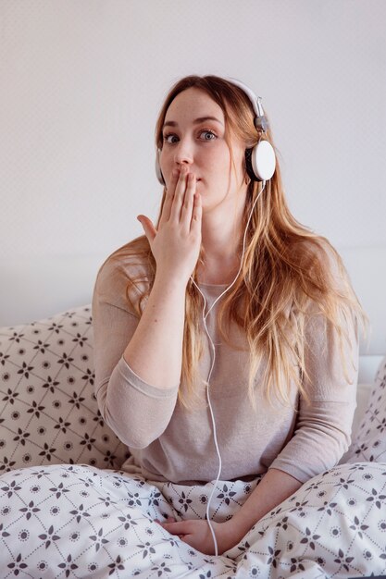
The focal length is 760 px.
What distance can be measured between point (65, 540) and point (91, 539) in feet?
0.12

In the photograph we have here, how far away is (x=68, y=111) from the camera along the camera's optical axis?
1.89 metres

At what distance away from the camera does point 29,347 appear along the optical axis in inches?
62.3

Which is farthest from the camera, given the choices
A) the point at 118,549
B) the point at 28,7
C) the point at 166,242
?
the point at 28,7

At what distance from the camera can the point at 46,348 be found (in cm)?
158

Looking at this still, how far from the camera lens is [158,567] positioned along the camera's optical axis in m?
1.04

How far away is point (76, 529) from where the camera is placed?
3.52ft

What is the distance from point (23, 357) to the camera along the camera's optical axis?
156cm

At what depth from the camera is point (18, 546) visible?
1.06 meters

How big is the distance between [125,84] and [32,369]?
78 centimetres

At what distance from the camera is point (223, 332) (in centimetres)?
136

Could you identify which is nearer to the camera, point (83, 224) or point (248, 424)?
point (248, 424)

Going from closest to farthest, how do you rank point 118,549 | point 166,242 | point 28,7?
point 118,549, point 166,242, point 28,7

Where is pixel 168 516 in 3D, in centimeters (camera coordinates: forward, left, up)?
(132, 4, -39)

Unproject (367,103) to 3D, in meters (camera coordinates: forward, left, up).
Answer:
(1.93, -0.45, 0.48)

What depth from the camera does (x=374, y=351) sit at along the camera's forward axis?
1835 mm

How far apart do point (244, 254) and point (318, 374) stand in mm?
255

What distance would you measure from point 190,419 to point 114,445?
0.94 feet

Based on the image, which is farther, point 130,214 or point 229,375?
point 130,214

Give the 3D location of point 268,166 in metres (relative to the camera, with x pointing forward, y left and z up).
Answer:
(1.34, -0.13, 0.22)

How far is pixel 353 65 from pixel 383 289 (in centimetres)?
58

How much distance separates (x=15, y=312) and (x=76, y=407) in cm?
37

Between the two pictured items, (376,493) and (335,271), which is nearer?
(376,493)
